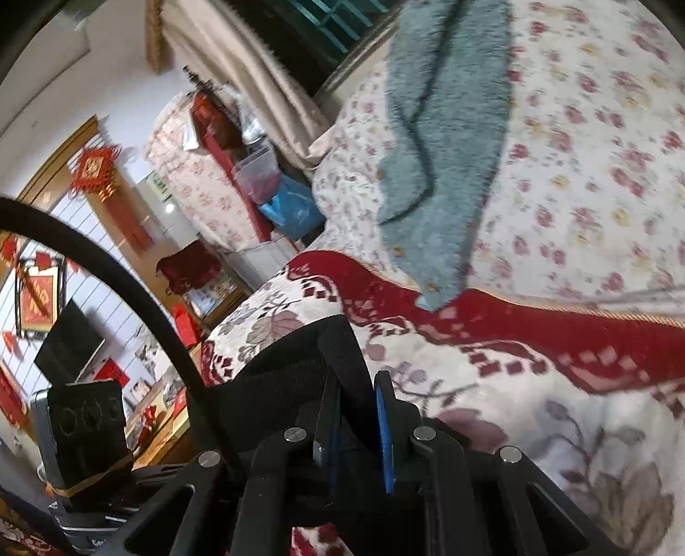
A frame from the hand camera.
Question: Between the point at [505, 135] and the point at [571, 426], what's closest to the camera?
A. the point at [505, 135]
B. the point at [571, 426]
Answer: B. the point at [571, 426]

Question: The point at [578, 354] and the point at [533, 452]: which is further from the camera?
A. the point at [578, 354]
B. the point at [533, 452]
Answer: A. the point at [578, 354]

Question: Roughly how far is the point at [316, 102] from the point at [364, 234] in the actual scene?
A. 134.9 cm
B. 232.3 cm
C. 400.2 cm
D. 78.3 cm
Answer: D. 78.3 cm

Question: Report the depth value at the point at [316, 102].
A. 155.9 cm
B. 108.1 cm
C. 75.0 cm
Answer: B. 108.1 cm

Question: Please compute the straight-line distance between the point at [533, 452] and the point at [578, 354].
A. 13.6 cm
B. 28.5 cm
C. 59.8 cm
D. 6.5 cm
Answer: A. 13.6 cm

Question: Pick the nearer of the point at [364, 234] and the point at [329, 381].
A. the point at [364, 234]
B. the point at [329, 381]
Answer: B. the point at [329, 381]

